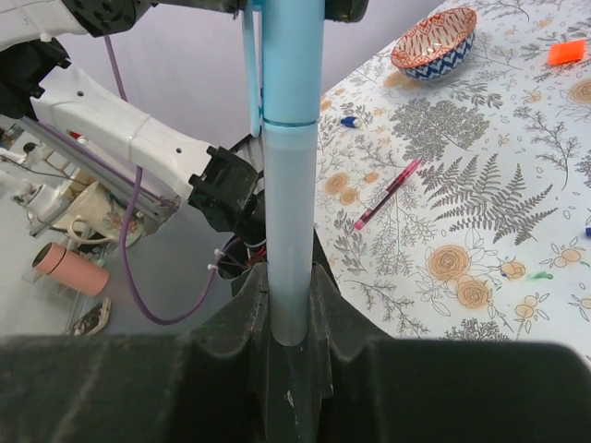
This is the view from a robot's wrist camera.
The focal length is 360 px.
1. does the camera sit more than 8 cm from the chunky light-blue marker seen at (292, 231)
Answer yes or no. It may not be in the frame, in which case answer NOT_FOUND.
Yes.
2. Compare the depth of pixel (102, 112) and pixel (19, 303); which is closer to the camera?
Pixel (102, 112).
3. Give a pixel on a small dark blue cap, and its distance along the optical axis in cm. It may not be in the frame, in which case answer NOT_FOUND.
(348, 121), 58 cm
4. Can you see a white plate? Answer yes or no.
No.
